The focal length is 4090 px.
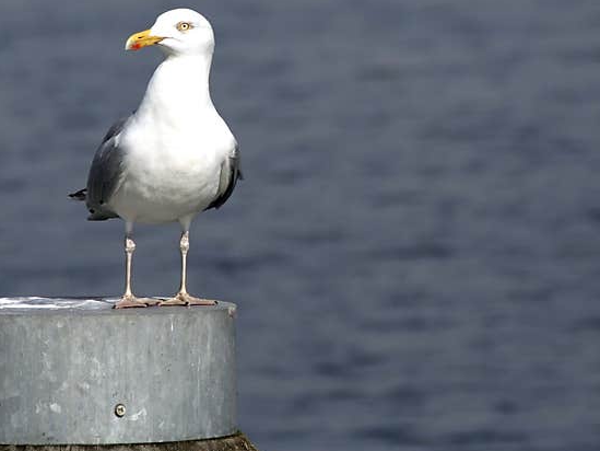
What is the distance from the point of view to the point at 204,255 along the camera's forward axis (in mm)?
54000

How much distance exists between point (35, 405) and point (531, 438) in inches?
1126

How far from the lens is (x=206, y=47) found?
59.9 ft

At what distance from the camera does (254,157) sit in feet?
208

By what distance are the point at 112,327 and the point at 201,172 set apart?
8.71 feet

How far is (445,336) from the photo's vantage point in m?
48.8

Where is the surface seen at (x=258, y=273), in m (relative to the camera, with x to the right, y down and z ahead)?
(-0.54, 0.61, 52.76)

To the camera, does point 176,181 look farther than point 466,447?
No

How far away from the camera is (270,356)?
46206mm

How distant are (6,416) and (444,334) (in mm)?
33750

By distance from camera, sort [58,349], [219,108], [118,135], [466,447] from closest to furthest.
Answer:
[58,349] → [118,135] → [466,447] → [219,108]

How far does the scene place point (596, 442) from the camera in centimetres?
4343

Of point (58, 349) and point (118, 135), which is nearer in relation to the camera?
point (58, 349)

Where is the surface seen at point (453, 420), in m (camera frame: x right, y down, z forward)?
(1.65, 2.10, 44.07)

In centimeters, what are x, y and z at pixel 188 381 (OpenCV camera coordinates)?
(-43, 60, 1571)

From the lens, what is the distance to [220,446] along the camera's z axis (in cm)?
1609

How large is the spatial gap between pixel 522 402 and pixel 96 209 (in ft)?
88.7

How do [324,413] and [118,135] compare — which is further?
[324,413]

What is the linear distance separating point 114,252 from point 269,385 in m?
10.5

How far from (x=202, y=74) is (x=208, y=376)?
8.70ft

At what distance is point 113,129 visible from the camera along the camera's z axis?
61.2ft

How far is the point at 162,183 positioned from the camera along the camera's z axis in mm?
18010

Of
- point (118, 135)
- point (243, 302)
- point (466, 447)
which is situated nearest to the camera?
point (118, 135)
